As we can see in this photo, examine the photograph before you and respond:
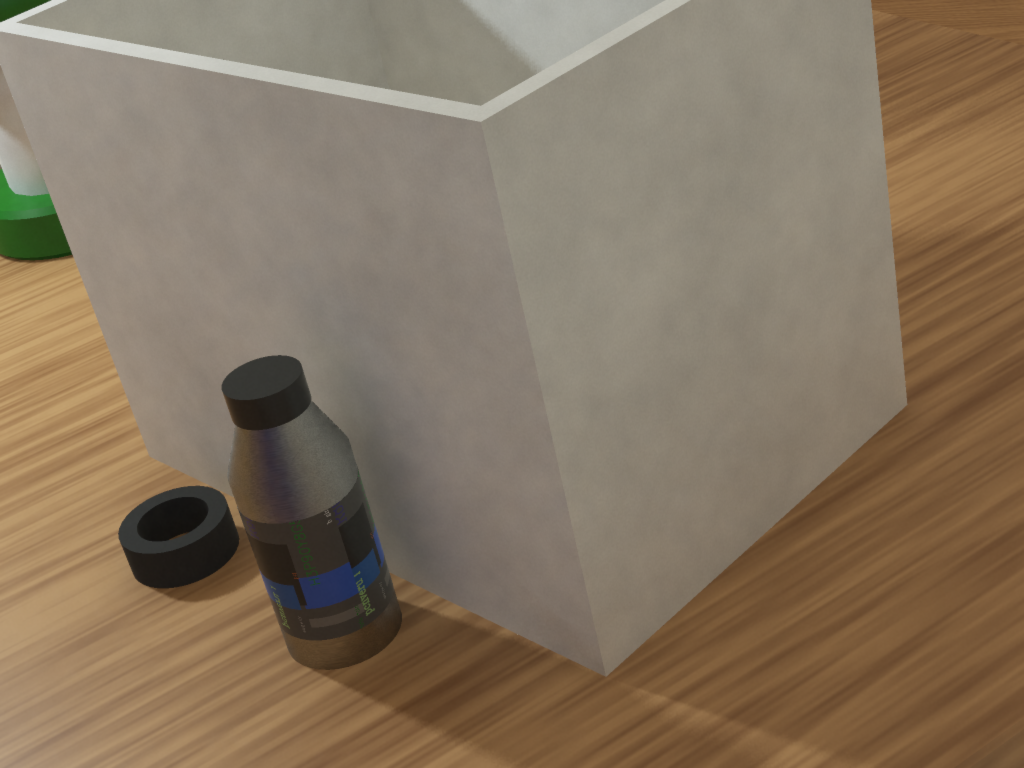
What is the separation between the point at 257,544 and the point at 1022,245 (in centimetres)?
41.6

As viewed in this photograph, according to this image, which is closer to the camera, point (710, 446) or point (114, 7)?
point (710, 446)

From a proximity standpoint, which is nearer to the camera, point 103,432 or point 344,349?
point 344,349

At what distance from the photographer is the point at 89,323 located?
937 mm

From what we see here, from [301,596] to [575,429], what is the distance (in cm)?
13.5

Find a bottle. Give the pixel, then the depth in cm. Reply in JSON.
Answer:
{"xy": [307, 518], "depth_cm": 59.2}

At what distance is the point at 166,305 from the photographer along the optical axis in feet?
2.282

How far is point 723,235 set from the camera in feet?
1.904

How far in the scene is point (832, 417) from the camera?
662 mm

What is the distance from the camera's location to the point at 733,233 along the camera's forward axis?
584mm

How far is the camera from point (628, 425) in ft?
1.862

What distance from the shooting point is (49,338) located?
3.052ft

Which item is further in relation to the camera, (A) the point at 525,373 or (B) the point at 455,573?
(B) the point at 455,573

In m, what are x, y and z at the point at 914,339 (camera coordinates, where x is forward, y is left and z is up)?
(0.746, -0.184, 0.020)

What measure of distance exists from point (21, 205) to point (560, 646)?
567 mm

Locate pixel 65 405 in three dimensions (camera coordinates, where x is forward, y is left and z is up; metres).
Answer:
(0.857, 0.235, -0.011)

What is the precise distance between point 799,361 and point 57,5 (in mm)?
347

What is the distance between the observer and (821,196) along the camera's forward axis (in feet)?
2.028
